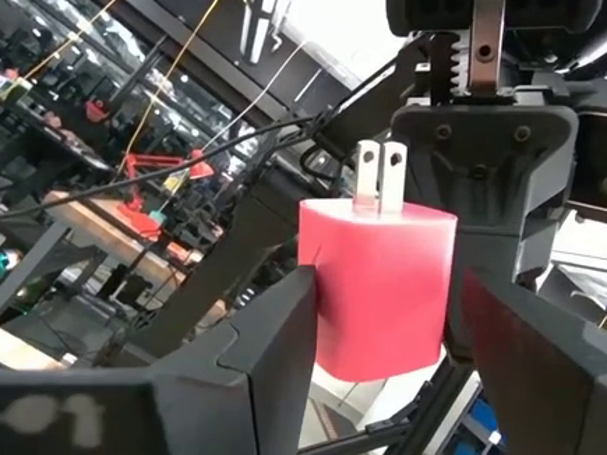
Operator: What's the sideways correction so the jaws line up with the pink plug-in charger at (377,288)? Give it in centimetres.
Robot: 0.5 to the left
